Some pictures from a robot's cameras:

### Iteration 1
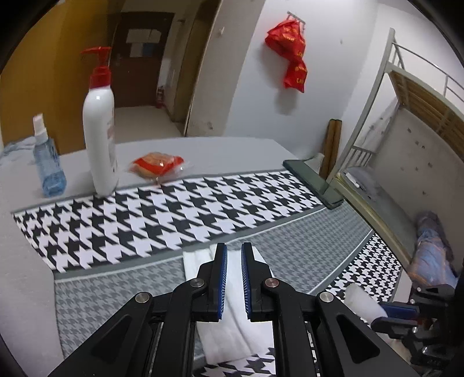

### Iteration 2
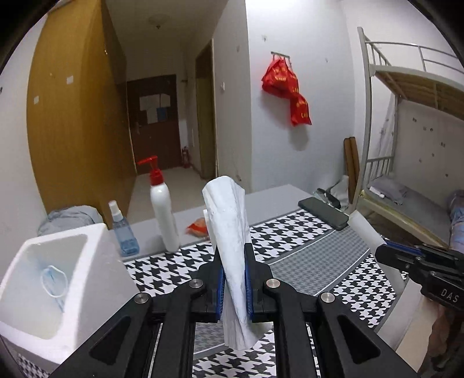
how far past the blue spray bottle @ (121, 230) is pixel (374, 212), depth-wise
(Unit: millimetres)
1249
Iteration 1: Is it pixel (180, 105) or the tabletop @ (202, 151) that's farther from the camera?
pixel (180, 105)
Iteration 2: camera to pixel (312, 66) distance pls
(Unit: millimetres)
1253
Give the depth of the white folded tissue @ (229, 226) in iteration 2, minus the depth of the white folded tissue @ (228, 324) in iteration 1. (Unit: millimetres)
-29
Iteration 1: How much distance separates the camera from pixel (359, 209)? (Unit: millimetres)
1085
